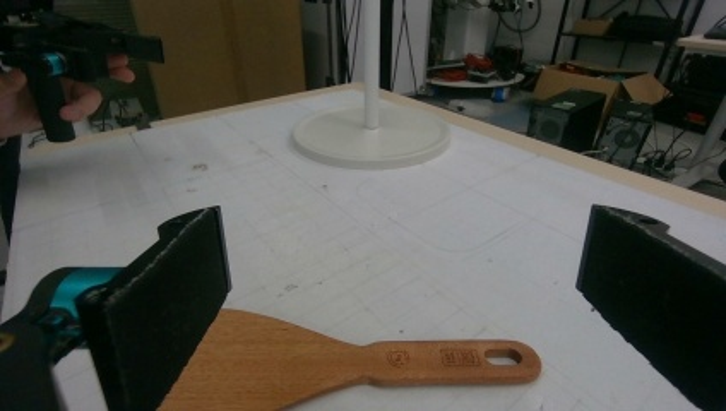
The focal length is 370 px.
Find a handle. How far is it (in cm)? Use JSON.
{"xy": [476, 362], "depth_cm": 19.5}
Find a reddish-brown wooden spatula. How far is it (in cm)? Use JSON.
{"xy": [266, 363], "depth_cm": 20.2}
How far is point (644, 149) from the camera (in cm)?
180.8
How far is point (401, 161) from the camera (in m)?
0.416
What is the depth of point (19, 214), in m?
0.347
